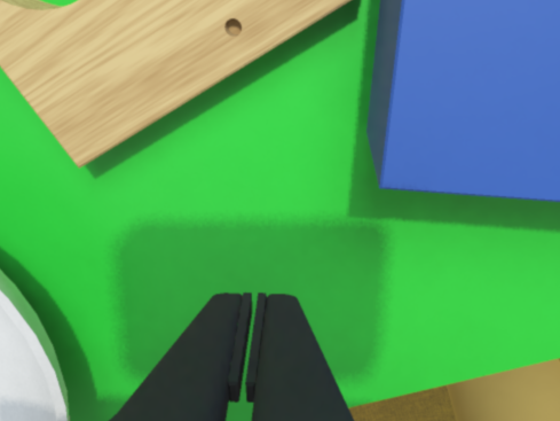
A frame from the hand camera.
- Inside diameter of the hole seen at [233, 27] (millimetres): 4
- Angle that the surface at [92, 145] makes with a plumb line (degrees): 90
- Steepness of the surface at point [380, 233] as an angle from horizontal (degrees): 0
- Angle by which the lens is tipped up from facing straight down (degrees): 23
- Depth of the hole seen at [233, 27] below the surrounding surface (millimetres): 5
